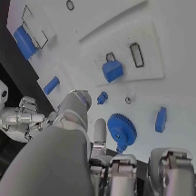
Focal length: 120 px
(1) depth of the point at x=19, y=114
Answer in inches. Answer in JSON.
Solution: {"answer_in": 9.8}
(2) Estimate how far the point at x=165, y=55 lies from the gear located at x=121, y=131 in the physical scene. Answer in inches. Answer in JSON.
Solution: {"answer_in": 5.1}
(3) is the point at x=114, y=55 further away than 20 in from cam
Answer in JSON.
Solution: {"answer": false}
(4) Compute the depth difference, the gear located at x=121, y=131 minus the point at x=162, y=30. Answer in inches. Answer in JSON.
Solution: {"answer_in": 3.9}
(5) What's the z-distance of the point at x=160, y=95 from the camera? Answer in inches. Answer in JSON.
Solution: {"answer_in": 6.2}
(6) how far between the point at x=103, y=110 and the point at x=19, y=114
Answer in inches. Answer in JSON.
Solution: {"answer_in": 7.8}
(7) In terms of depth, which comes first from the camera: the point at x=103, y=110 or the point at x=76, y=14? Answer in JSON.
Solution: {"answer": "point at x=76, y=14"}
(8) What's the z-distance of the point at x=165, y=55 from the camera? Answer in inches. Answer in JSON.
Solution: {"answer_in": 5.1}
